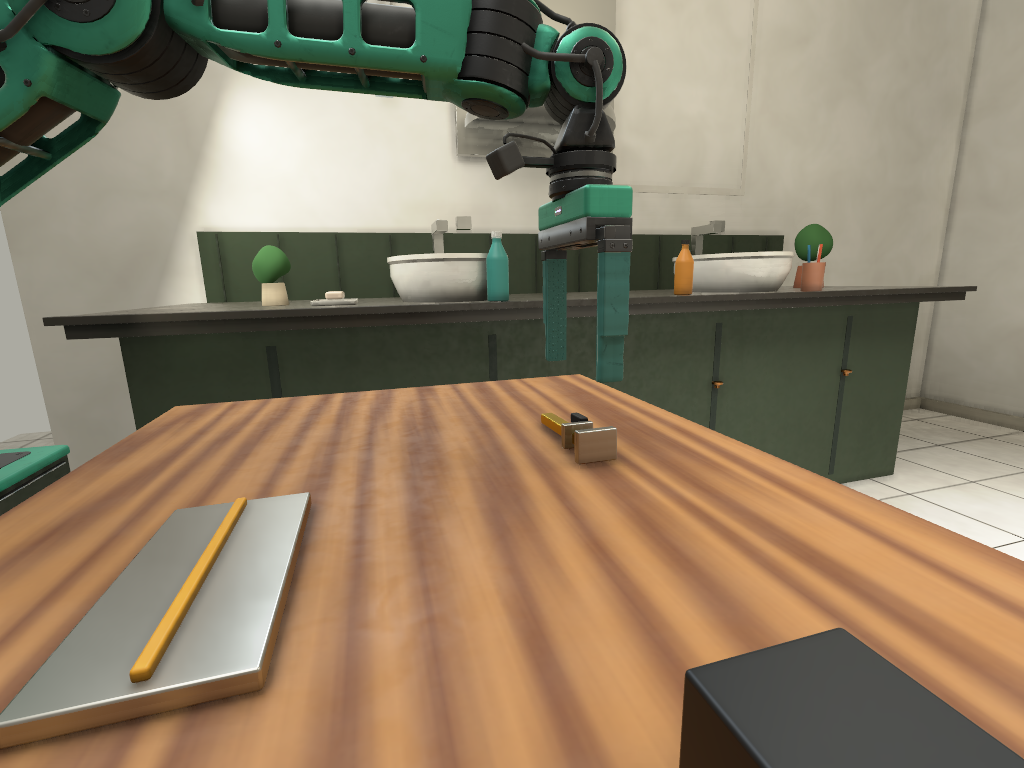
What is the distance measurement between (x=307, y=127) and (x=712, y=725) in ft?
8.581

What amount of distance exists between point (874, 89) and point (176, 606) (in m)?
4.186

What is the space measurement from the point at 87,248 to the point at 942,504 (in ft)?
12.728

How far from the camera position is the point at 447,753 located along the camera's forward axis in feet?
0.621

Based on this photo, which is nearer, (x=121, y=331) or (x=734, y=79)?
(x=121, y=331)

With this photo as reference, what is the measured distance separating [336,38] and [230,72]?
2.236 m

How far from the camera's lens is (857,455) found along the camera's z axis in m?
2.344

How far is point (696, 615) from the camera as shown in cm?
26.4

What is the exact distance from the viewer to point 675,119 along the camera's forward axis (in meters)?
2.684

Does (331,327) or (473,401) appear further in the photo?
(331,327)

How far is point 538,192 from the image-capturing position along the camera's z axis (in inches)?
100.31

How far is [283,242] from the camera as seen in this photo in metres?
2.222

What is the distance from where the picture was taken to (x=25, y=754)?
0.193m

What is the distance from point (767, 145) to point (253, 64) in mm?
3211

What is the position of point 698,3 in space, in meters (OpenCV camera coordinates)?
(1.007, -2.055, 2.593)

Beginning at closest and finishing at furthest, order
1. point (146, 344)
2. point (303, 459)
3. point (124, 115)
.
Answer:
1. point (303, 459)
2. point (146, 344)
3. point (124, 115)

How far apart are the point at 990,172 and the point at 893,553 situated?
4308 mm

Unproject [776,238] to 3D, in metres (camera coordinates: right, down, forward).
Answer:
(1.640, -0.902, 2.977)

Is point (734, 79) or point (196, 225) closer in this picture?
point (196, 225)

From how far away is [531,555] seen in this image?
0.325m

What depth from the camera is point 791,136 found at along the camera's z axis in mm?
2913

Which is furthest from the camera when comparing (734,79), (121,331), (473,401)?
(734,79)

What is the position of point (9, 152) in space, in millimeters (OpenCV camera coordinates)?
(-442, -204, 422)
